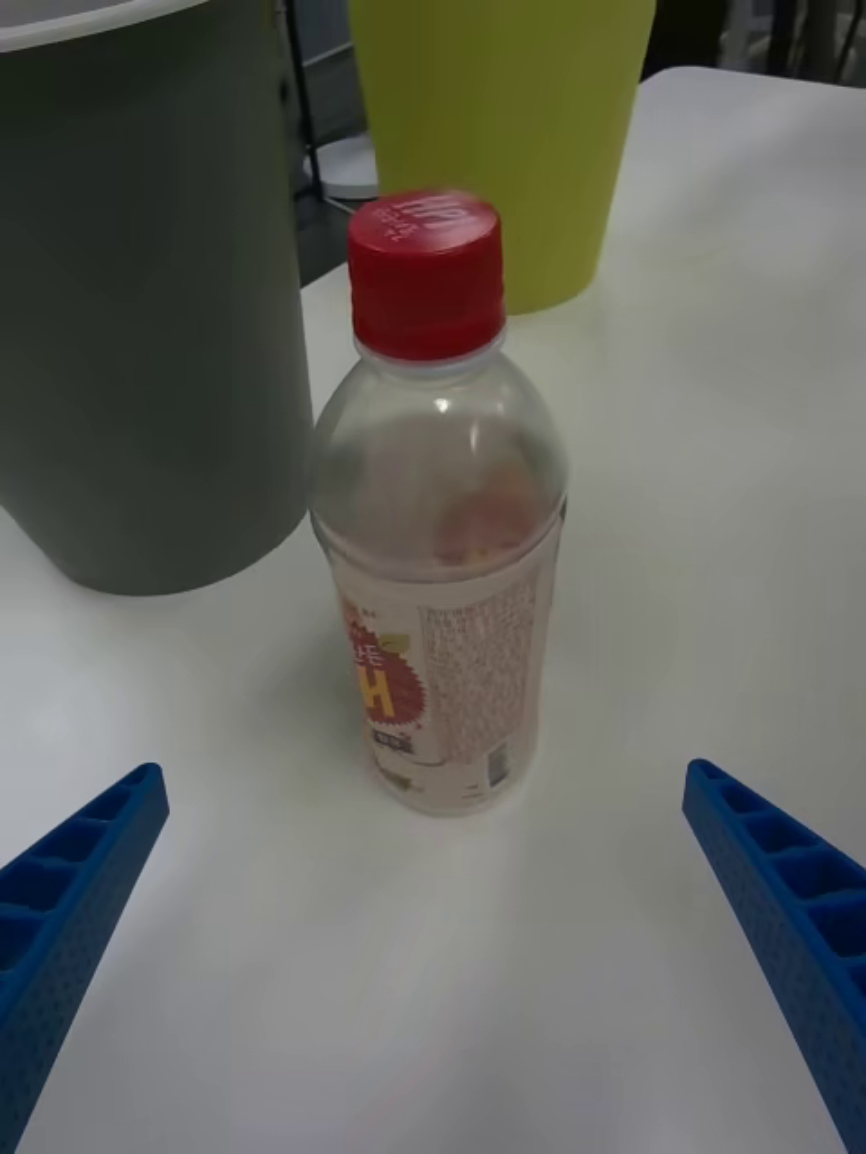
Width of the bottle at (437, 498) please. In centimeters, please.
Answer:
6 centimeters, roughly.
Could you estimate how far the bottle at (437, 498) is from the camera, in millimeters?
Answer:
The camera is 157 millimeters from the bottle at (437, 498).
